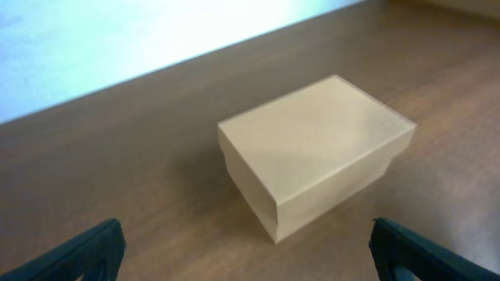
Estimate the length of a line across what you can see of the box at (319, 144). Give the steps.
Actual span: about 15.9 cm
Edge pixels: (287, 94), (351, 195)
Span in pixels = sqrt((351 - 287)^2 + (195 - 94)^2) = 120 px
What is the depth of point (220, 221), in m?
0.337
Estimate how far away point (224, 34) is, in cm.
68.0
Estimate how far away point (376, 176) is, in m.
0.358
